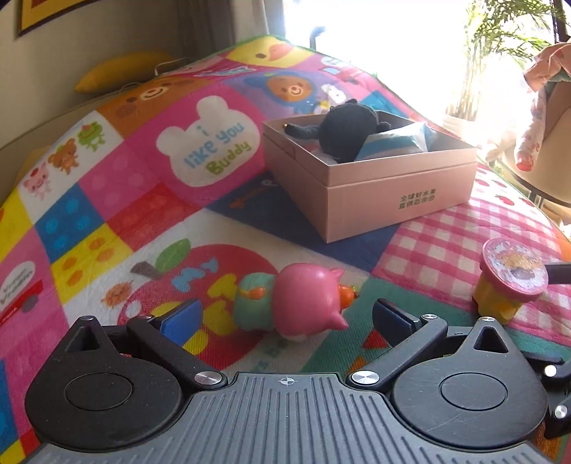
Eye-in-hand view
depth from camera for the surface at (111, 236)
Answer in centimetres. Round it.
The camera is 27 cm from the surface at (111, 236).
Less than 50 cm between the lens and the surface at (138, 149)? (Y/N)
Y
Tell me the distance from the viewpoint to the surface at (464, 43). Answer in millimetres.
Its depth is about 1033 mm.
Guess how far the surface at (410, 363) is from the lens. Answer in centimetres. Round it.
Estimated at 7 cm.
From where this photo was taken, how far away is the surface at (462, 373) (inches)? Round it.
About 2 in.
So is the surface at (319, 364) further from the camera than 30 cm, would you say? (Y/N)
N
